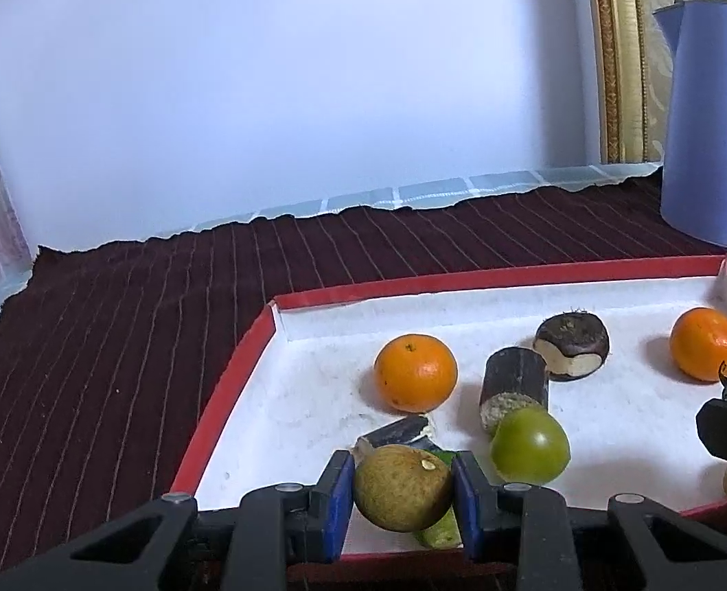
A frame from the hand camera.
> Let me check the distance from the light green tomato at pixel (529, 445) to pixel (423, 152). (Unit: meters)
Approximately 0.738 meters
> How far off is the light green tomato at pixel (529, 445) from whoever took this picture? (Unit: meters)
Approximately 0.195 meters
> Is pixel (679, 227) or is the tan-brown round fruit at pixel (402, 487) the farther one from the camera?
Pixel (679, 227)
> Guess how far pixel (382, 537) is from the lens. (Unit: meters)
Approximately 0.196 meters
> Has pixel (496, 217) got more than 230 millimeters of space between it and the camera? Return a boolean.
True
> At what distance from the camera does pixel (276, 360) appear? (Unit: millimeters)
Approximately 319 millimeters
